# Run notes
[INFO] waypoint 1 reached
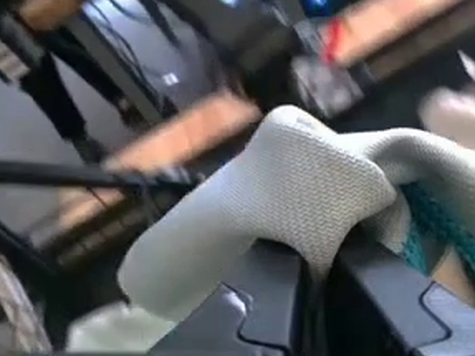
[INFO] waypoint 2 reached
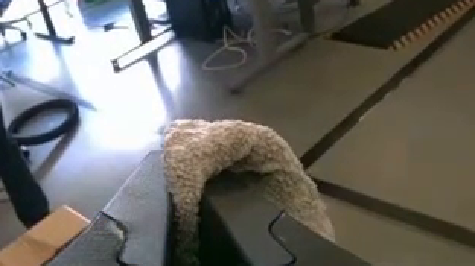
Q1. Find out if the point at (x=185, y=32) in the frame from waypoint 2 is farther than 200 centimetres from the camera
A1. yes

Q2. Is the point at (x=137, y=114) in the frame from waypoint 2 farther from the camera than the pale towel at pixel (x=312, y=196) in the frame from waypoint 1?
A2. yes

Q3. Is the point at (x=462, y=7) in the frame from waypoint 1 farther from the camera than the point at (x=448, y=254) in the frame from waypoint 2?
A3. no

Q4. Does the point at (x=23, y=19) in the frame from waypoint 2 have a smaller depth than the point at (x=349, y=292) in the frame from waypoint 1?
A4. no

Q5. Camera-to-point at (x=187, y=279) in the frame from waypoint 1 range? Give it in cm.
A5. approximately 11.7 centimetres

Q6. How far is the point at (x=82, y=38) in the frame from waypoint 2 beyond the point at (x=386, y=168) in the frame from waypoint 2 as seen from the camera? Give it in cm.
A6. approximately 227.4 centimetres

